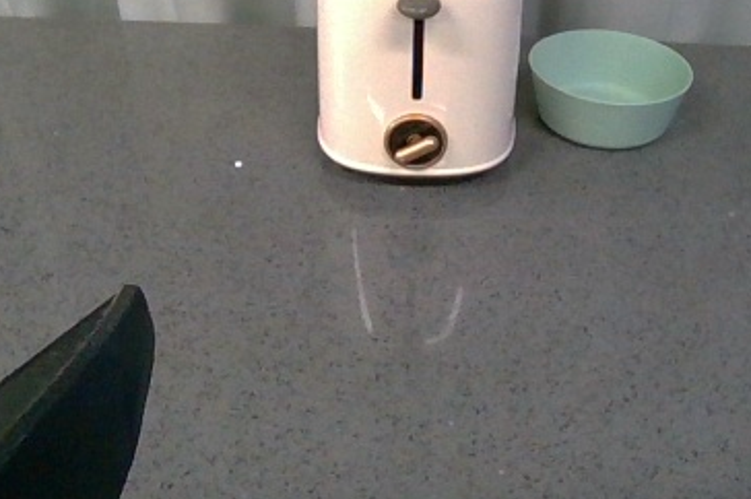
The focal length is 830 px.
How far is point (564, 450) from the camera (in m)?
0.375
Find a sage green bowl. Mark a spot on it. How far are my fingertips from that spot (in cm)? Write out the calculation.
Where the fingertips would meet: pixel (471, 321), depth ≈ 10.2 cm
Sage green bowl: pixel (586, 73), depth ≈ 67.1 cm
Forward = object depth - fingertip depth = 67.1 - 10.2 = 56.9 cm
Right of the fingertips ≈ 14.4 cm
Down from the fingertips ≈ -8.2 cm
Straight-line distance = √(forward² + right² + down²) = √(56.9² + 14.4² + (-8.2)²) = 59.3 cm
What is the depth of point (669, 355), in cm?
42.6
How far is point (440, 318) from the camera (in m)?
0.448
